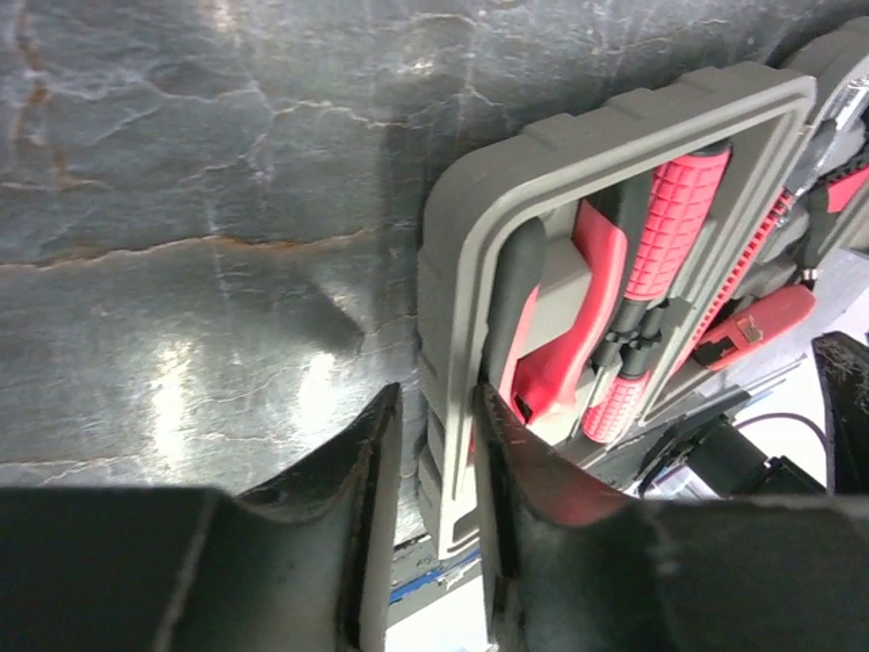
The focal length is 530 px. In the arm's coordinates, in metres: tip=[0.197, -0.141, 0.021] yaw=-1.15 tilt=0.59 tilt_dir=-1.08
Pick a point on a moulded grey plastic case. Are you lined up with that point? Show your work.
Moulded grey plastic case: at (565, 156)
Where the gripper would land: (435, 397)
Error right in the picture: about 0.029 m
Error up in the picture: about 0.067 m
Picture right, in the arm's axes = (cos(yaw), sin(yaw)) = (cos(-1.15), sin(-1.15)) = (0.408, -0.913)
Picture up, in the arm's axes = (-sin(yaw), cos(yaw)) = (0.913, 0.408)
Move = error right * picture right + error up * picture up = 0.029 * (0.408, -0.913) + 0.067 * (0.913, 0.408) = (0.073, 0.001) m
Target = tip + move = (0.197, -0.141) + (0.073, 0.001) = (0.270, -0.140) m
Length of the move = sqrt(0.073^2 + 0.001^2) = 0.073 m
Lined up (within 0.02 m)? 0.073 >= 0.02, so no
